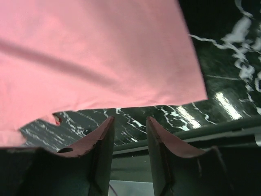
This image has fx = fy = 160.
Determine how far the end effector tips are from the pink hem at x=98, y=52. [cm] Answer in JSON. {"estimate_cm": 8.0}
